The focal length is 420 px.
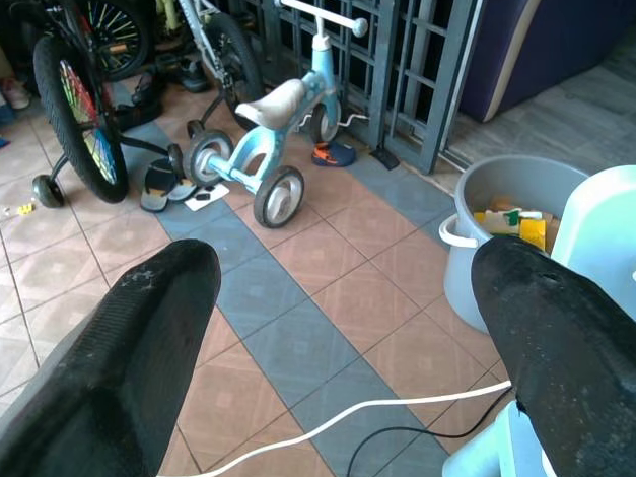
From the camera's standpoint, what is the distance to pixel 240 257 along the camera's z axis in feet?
3.55

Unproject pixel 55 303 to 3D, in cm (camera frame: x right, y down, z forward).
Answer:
(-63.9, 15.9, 99.9)

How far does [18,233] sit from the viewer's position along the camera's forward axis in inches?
45.11

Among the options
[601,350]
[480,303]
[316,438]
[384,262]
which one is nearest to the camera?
[601,350]

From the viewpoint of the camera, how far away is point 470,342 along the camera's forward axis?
0.92 m

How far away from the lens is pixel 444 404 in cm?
83.1

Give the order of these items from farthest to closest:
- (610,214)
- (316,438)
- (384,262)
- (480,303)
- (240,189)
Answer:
(240,189)
(384,262)
(316,438)
(610,214)
(480,303)

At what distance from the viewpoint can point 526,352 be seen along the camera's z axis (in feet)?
0.26

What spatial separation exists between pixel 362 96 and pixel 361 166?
0.22 m

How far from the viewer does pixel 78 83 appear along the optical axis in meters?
1.10

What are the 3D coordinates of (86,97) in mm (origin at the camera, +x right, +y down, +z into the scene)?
(-627, -381, 1112)

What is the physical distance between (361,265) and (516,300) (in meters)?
0.98

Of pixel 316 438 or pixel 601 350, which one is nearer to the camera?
pixel 601 350

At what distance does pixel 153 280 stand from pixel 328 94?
1.24 m

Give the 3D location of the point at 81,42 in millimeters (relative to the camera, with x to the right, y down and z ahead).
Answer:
(-656, -545, 1138)

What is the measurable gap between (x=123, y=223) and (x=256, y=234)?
1.262 feet

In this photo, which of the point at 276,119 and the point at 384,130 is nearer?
the point at 276,119

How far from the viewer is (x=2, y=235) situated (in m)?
1.14

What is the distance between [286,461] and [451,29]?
1.02 m

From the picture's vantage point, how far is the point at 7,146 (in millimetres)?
1403

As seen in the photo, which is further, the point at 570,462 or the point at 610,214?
the point at 610,214

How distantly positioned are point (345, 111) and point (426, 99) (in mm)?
280

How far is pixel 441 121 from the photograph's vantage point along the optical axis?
1.12 metres
